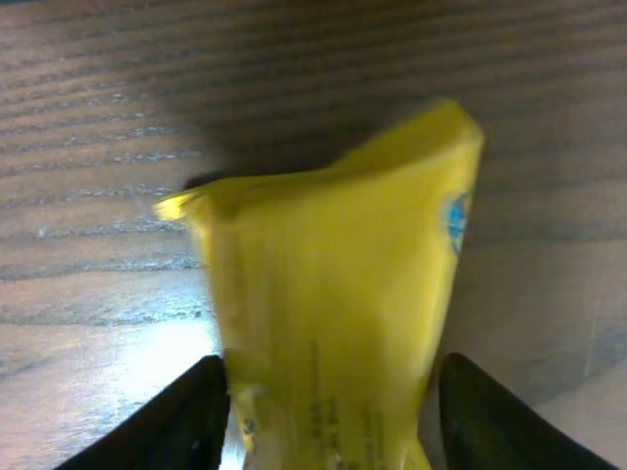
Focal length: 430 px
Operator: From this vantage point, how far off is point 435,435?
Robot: Approx. 102 mm
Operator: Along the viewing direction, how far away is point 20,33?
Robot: Approx. 98 mm
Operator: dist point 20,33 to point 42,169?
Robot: Approx. 31 mm
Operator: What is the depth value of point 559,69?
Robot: Approx. 91 mm
